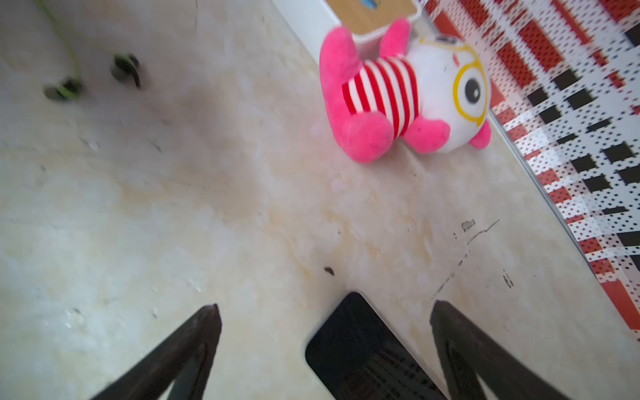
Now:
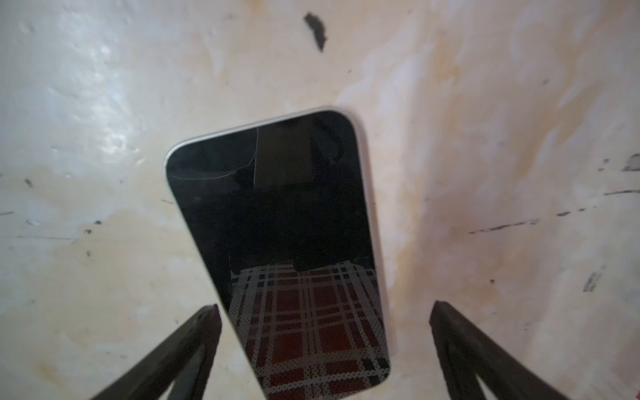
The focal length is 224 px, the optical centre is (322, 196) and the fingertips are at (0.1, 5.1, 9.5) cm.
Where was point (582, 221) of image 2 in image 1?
[471, 259]
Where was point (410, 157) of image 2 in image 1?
[383, 287]
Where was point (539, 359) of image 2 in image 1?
[535, 342]
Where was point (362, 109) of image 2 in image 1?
[356, 284]
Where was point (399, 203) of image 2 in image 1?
[393, 308]
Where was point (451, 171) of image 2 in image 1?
[402, 280]
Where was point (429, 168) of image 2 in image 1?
[393, 285]
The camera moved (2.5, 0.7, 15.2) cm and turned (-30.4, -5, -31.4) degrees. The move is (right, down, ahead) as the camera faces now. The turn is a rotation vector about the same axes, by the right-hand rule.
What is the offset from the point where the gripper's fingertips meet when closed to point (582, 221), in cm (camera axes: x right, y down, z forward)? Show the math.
Match in image 1: (471, 259)
Lens distortion: small
Without the rotation = (471, 259) rotated by (30.4, 5, 31.4) degrees = (462, 215)
Shift in x = 462 − 582 = -120 px
Pixels from centre = 462 − 322 = 140 px
Depth = (focal length × move right − pixels from centre × move ahead) / shift = (224 × 2.5 − 140 × 15.2) / (-120) = (560 − 2128) / (-120) = -1568 / (-120) = 13.1 cm
Right of the camera = (x − centre x) × depth / focal length = (582 − 322) × 13.1 / 224 = 15.2 cm
Down from the camera = (y − centre y) × depth / focal length = (221 − 196) × 13.1 / 224 = 1.5 cm
From the fingertips = (right, down, depth) − fingertips = (15.2, 1.5, 13.1) − (0.1, 5.1, 9.5) = (15.1, -3.6, 3.6) cm
Between the fingers? no
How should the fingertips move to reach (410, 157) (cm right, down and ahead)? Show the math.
Match in image 1: (383, 287)
Lens distortion: small, but non-square pixels can throw off triangulation
Depth ≈ 10.6 cm
Right of the camera ≈ 4.1 cm
Down from the camera ≈ -1.7 cm
From the fingertips = (right, down, depth) − fingertips = (4.1, -1.7, 10.6) − (0.1, 5.1, 9.5) = (4.0, -6.8, 1.1) cm
Between the fingers? no
